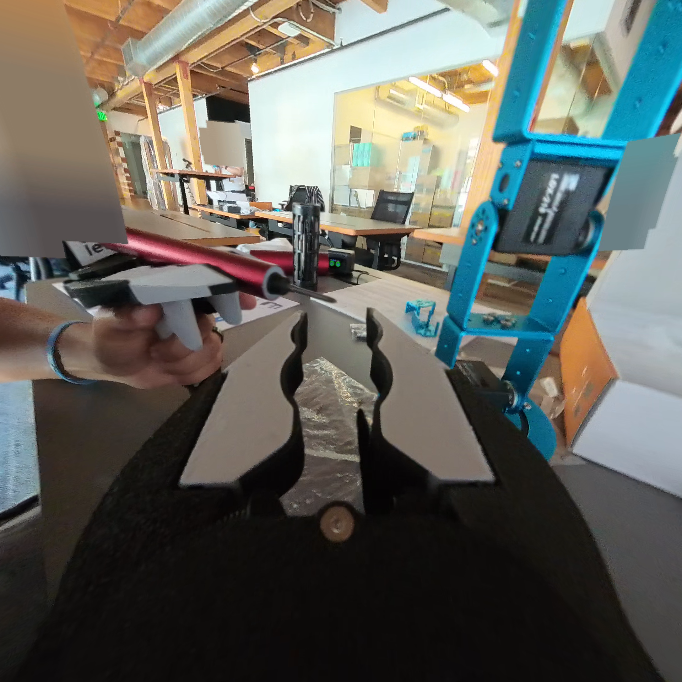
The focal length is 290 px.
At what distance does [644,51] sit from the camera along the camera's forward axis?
0.119m

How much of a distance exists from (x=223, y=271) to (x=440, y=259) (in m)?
1.409

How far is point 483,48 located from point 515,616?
4.906 m

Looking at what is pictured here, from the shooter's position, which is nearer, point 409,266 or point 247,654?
point 247,654

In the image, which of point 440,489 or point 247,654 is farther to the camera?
point 440,489

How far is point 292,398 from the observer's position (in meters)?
0.094

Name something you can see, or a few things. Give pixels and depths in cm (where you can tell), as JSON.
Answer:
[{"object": "crinkled clear plastic bag", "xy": [328, 405]}, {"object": "white box", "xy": [634, 405], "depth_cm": 23.5}, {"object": "black cylinder", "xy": [305, 247], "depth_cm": 59.7}]

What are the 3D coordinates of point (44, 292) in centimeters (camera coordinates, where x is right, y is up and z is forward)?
(-57.4, 9.5, 55.4)

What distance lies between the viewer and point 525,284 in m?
3.883

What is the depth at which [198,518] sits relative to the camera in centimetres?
5.6

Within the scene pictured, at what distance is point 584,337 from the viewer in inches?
13.57

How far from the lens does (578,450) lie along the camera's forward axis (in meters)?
0.271

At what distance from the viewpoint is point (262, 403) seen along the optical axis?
8.1 cm

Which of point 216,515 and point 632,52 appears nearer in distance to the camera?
point 216,515

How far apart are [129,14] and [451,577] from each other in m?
7.671

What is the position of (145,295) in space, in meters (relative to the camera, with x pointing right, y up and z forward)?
(-0.112, 0.026, 0.164)

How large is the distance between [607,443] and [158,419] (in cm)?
41.6

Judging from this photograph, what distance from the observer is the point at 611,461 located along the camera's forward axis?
0.258 metres
